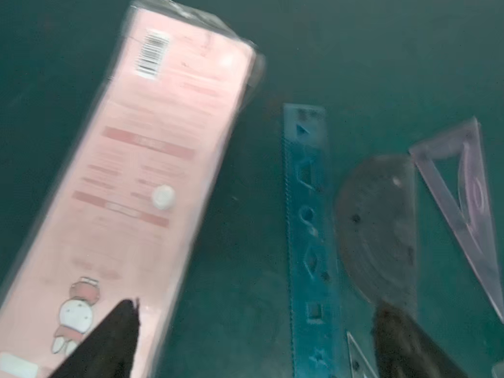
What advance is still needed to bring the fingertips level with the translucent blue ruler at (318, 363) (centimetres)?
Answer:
Still 4.5 centimetres.
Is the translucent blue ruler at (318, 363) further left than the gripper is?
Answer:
Nope.
